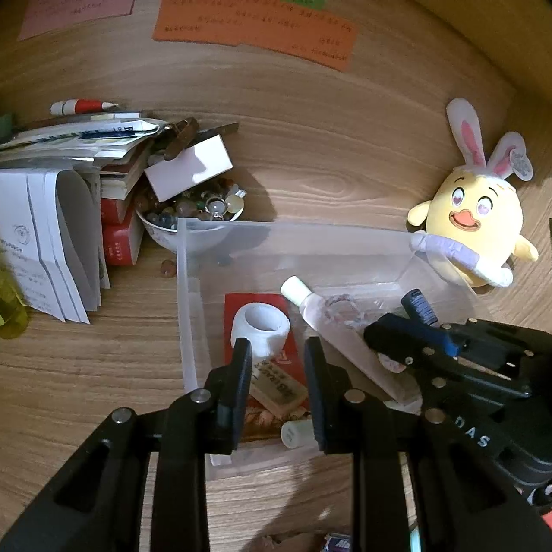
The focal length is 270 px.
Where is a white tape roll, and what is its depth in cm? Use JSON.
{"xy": [252, 314], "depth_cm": 18.8}
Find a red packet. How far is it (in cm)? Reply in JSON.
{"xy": [262, 425], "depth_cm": 13.3}
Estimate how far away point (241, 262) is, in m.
0.218
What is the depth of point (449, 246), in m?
0.288
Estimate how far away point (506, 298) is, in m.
0.323
